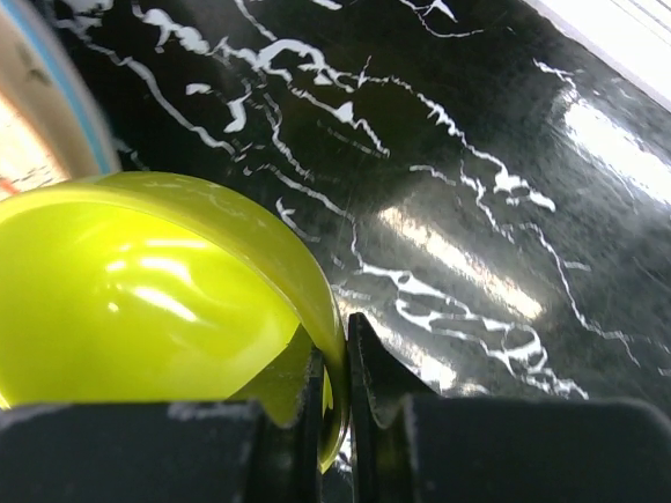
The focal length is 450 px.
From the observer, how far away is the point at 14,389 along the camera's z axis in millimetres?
139

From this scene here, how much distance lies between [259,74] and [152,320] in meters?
0.107

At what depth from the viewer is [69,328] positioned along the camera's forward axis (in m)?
0.149

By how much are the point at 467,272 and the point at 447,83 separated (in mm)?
83

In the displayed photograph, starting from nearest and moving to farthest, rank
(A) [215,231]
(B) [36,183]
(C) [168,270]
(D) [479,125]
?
(A) [215,231] → (C) [168,270] → (D) [479,125] → (B) [36,183]

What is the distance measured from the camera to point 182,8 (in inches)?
7.26

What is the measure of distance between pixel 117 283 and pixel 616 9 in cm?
18.5

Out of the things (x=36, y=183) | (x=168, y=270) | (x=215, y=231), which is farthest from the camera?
(x=36, y=183)

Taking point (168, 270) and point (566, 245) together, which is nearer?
point (168, 270)

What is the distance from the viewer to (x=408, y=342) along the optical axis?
237 millimetres

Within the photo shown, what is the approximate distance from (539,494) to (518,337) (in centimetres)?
20.1

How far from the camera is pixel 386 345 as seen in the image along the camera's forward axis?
0.795 feet

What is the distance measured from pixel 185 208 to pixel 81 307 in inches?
3.13

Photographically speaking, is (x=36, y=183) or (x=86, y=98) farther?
(x=36, y=183)

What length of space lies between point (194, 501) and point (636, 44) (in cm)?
17.7

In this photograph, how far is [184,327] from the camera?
0.524ft

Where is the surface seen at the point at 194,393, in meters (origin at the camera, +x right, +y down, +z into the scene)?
(-0.050, 0.051, 0.162)

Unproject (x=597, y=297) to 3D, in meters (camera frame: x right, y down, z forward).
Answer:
(0.113, 0.020, 0.192)

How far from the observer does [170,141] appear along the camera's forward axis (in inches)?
8.60

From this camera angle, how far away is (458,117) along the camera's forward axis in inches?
6.80

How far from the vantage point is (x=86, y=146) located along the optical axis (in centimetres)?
17.2

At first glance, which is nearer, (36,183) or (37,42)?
(37,42)

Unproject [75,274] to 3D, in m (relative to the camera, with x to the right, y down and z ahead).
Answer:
(-0.083, 0.007, 0.144)
